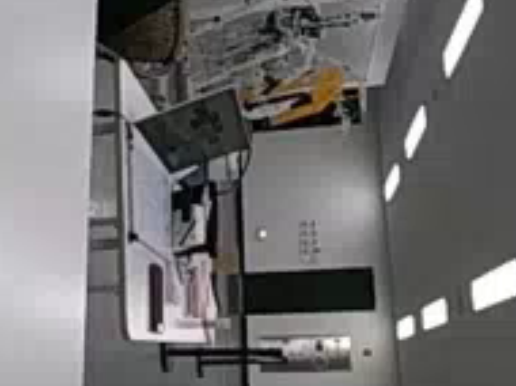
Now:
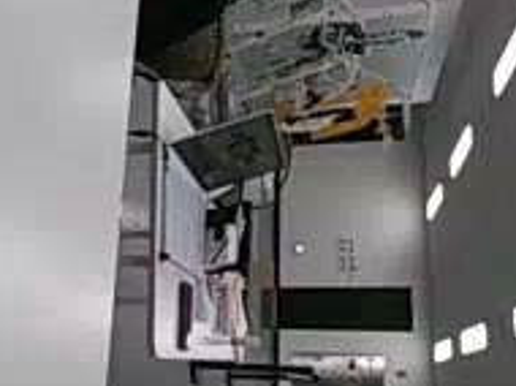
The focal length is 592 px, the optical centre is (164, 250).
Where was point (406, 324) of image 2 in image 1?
[368, 304]
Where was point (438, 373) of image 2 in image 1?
[401, 350]
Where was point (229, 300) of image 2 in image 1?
[198, 282]
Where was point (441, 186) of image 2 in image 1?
[397, 166]
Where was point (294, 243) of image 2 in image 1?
[257, 228]
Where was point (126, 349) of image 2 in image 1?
[99, 340]
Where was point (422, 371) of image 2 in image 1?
[386, 348]
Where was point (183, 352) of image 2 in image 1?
[155, 334]
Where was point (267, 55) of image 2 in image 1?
[224, 41]
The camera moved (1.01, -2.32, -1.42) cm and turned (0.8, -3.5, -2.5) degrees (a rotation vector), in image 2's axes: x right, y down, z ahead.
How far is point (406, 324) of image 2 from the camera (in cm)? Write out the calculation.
Match in image 1: (368, 304)
Lens distortion: small
With the camera's turn undone = (368, 304) rotated by (-0.8, 3.5, 2.5) degrees = (407, 324)
Shift in x = 407 - 406 = 1 px, too small to triangulate
Depth ~ 787.2 cm
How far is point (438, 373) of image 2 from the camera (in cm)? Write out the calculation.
Match in image 1: (401, 350)
Lens distortion: small
With the camera's turn undone = (401, 350) rotated by (-0.8, 3.5, 2.5) degrees = (440, 373)
Shift in x = 440 - 438 = 2 px, too small to triangulate
Depth ~ 774.4 cm
